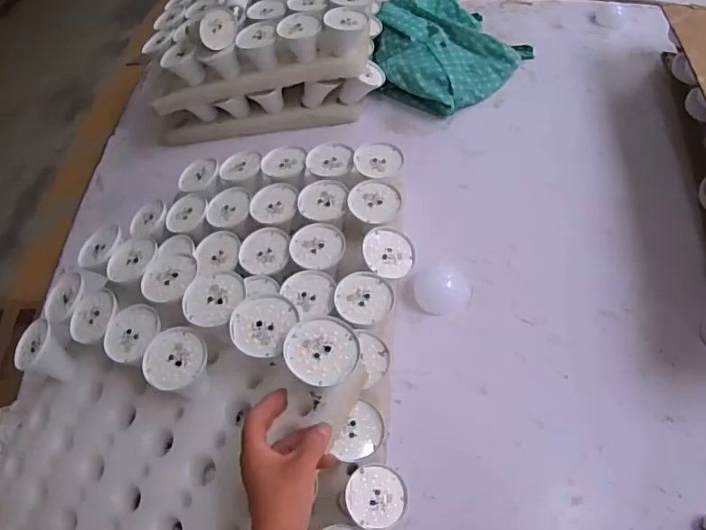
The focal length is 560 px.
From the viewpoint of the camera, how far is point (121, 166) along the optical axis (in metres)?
0.995

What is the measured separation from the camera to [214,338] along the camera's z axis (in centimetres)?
57.4

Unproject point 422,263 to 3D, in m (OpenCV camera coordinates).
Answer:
(0.093, -0.003, 0.739)

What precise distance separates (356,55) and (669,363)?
2.031 ft

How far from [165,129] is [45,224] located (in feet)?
4.710

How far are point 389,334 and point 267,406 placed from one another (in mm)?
248

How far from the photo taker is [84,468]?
1.775ft

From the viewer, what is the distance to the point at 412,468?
1.947 feet

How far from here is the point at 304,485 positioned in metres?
0.413

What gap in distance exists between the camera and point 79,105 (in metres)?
2.481

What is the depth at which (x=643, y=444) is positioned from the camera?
21.33 inches

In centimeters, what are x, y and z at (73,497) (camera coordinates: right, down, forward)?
(-32.3, 24.4, 52.7)

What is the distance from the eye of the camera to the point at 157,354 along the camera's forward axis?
1.698 ft

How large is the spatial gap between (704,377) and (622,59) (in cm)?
61.2

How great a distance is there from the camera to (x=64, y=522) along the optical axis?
0.513 m

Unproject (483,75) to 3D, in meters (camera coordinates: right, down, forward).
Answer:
(0.207, -0.318, 0.871)
